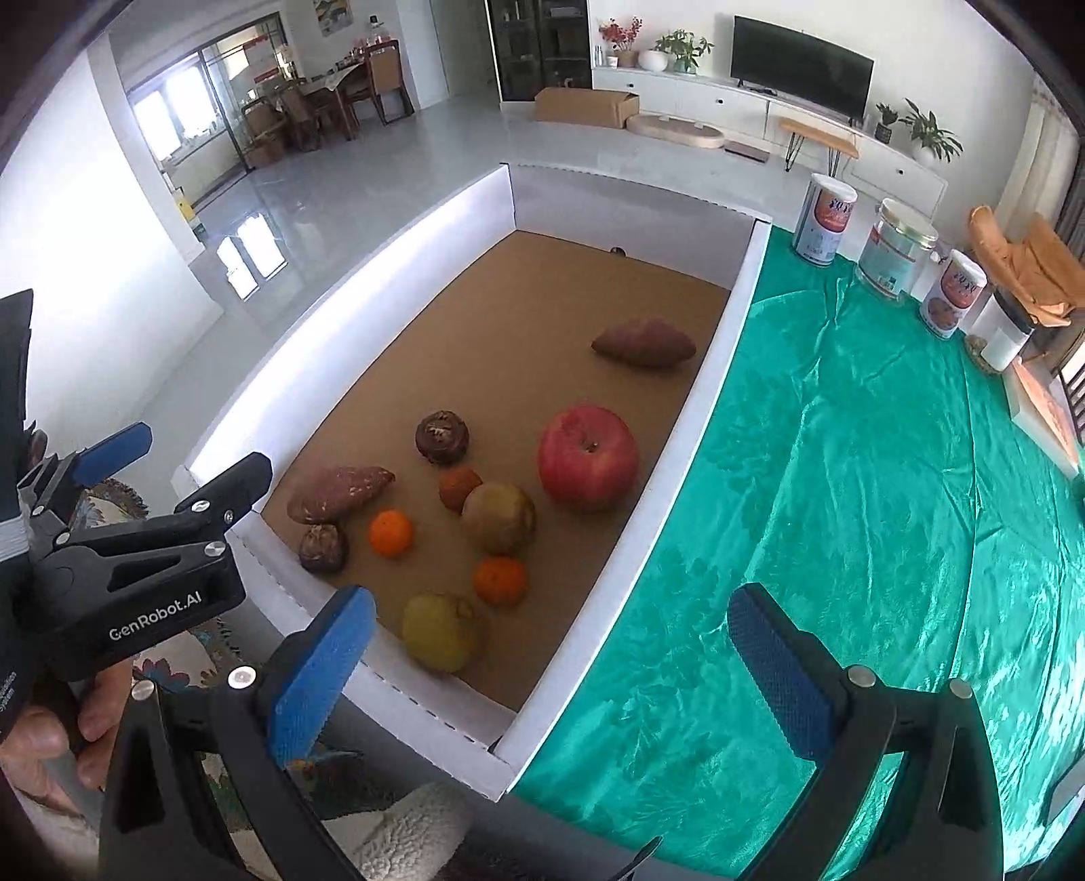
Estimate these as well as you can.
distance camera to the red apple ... 10.1 inches
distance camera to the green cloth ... 11.4 inches
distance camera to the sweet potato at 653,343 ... 13.0 inches
